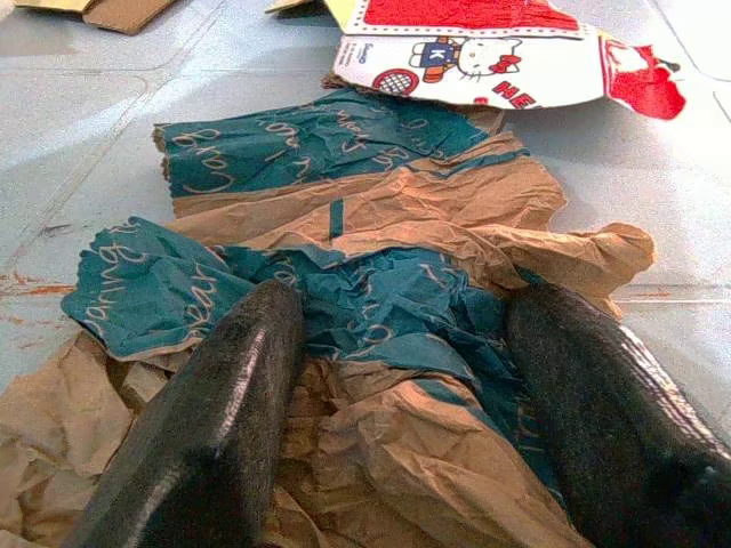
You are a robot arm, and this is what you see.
[request] What's the distance between the spot at (491,167) and the spot at (660,273) in mm?
[reply] 55 mm.
[request] What depth would a depth sensor at the camera report for the spot at (80,107) in mm?
[reply] 177 mm.
[request] How much is the distance from the spot at (644,55) to the spot at (259,520) in mm?
[reply] 174 mm.
[request] Find which of the spot at (259,152) and the spot at (259,520) lies farther from the camera.
[reply] The spot at (259,152).
[request] Work out how far the spot at (644,55) is from the camera's viewpoint. I need it in mm.
[reply] 152 mm.
[request] I wonder if the spot at (491,167) is further away from the camera than the spot at (393,73). True or false?
[reply] False.
[request] How much distance separates the camera from the spot at (660,273) in mm?
[reply] 126 mm.
